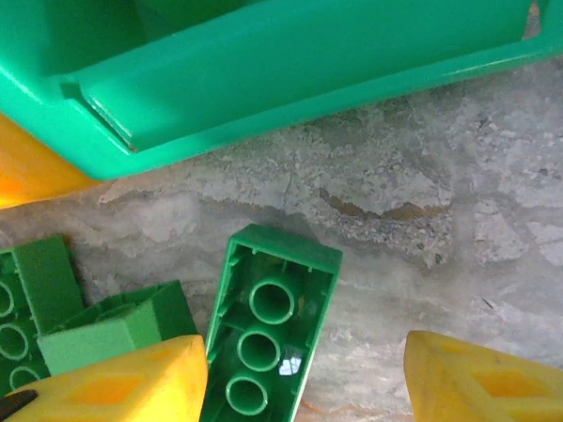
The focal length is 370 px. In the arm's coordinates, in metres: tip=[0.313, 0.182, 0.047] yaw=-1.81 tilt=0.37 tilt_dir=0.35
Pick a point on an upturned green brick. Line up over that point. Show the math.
Upturned green brick: pixel (268, 336)
Spot straight below the gripper: (313, 334)
Error right in the image ~ -0.013 m
Error up in the image ~ -0.001 m
Image right, in the arm's axes = (cos(yaw), sin(yaw)) = (cos(-1.81), sin(-1.81)) = (-0.237, -0.972)
Image up, in the arm's axes = (-sin(yaw), cos(yaw)) = (0.972, -0.237)
Move = error right * image right + error up * image up = -0.013 * (-0.237, -0.972) + (-0.001) * (0.972, -0.237) = (0.002, 0.013) m
Target = tip + move = (0.313, 0.182) + (0.002, 0.013) = (0.315, 0.195) m
Distance to move = sqrt(0.002**2 + 0.013**2) = 0.013 m
Lined up already (within 0.02 m)? 0.013 < 0.02, so yes
